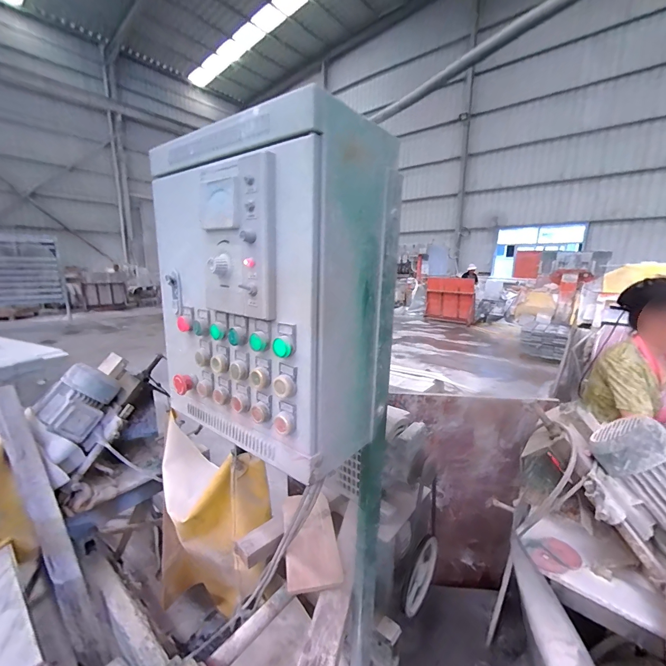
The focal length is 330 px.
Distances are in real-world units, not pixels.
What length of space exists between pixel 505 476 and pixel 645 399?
537mm

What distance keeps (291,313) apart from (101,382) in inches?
36.55

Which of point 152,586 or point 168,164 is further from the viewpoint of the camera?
point 152,586

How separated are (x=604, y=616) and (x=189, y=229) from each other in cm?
132.1

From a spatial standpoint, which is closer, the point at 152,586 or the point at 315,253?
the point at 315,253

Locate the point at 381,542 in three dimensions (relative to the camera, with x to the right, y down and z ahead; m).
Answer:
(0.131, 0.563, 0.878)

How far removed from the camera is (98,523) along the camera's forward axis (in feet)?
3.618

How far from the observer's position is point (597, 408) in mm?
1303

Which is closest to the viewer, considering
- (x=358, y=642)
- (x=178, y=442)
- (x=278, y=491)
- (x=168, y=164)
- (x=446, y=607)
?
(x=168, y=164)

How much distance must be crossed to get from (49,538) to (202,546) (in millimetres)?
395

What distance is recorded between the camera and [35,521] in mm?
868

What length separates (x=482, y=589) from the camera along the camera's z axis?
1458 millimetres

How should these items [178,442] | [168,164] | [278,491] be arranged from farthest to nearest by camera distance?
[178,442] > [278,491] > [168,164]

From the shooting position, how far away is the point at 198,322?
0.544 metres

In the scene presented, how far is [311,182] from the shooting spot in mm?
385

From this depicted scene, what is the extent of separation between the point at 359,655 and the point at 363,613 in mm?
105

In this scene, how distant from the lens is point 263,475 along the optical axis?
872mm

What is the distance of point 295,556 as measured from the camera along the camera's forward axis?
30.10 inches

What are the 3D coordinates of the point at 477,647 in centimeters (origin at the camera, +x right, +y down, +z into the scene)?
(54.3, 118.4, 123.1)

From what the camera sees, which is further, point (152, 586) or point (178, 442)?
point (152, 586)

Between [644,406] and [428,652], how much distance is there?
116.4 cm

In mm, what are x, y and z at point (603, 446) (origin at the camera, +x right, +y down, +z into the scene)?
(634, 265, 766)

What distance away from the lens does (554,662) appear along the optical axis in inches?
27.21
